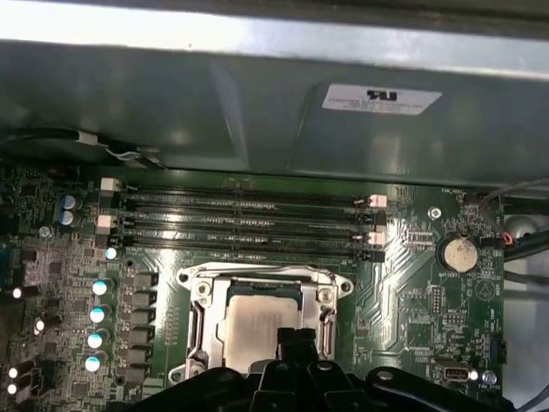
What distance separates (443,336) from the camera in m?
0.200

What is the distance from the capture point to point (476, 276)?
20.4 cm

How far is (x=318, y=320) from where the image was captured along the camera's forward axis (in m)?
0.192

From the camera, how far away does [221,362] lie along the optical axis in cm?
18.8

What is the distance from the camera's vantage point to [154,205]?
20.0cm

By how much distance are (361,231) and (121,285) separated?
0.141 metres

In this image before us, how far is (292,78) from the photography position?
3.48 inches

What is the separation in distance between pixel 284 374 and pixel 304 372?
0.014 metres

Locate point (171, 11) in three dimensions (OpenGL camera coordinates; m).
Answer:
(-0.017, 0.032, -0.057)

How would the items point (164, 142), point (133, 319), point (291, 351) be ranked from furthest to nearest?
1. point (133, 319)
2. point (164, 142)
3. point (291, 351)

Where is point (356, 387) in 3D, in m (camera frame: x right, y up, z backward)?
(0.026, -0.057, -0.107)

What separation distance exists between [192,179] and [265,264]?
0.214ft

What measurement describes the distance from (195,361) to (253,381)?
0.090 meters

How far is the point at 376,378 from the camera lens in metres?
0.106

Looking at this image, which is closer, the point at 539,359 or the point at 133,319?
the point at 133,319

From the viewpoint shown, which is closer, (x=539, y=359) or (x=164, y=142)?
(x=164, y=142)

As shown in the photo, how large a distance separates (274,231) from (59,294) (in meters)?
0.129

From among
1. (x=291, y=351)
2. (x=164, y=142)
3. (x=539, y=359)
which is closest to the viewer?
(x=291, y=351)

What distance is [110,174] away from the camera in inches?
7.98

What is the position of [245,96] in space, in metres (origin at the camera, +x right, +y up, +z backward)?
(-0.008, 0.032, -0.102)

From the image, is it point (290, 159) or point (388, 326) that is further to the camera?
point (388, 326)

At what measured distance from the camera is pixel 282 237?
0.201 m

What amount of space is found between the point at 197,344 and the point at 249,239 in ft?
0.213
